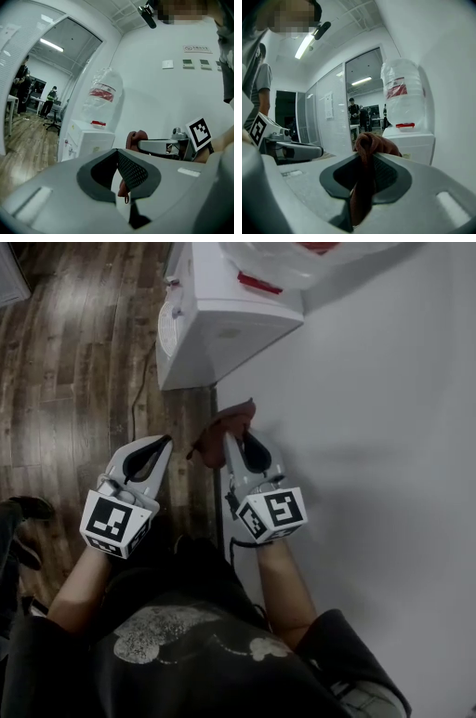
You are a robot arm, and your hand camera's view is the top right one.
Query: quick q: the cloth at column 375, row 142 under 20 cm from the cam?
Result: yes
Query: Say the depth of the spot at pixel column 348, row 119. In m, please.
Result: 1.453 m
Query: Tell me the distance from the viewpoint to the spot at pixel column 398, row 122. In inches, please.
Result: 13.8 in
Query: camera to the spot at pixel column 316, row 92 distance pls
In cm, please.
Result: 215.8 cm
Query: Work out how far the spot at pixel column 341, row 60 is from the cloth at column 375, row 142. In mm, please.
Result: 2083 mm
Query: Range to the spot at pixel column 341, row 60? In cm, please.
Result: 148.5 cm
